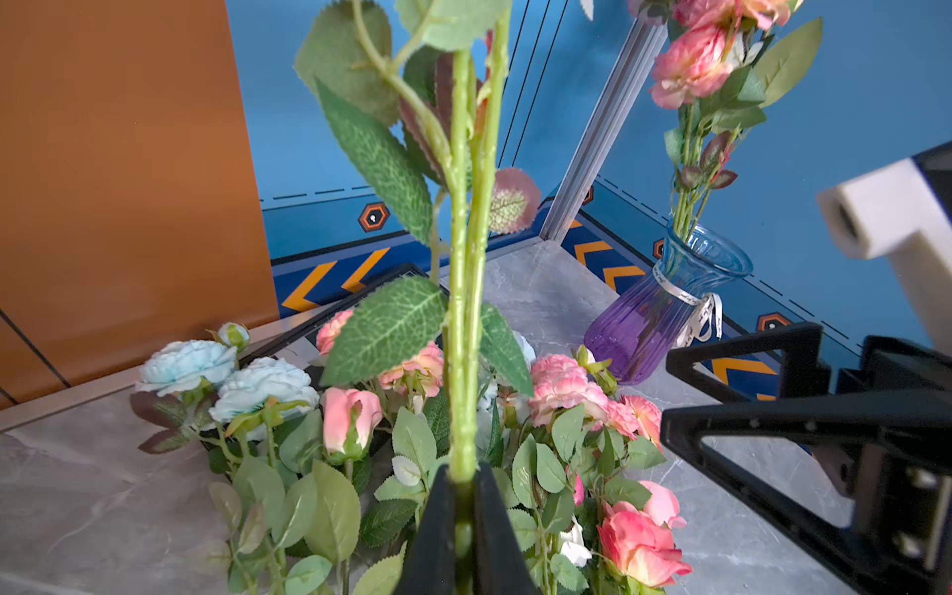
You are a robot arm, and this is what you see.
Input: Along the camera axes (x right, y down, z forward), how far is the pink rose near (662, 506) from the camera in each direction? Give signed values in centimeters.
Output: 19.8, 20.3, 33.5
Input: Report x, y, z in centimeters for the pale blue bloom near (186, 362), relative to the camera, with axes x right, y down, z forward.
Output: -22.2, 5.3, 26.4
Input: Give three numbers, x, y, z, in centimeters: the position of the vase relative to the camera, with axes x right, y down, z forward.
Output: 23.4, 4.8, 45.7
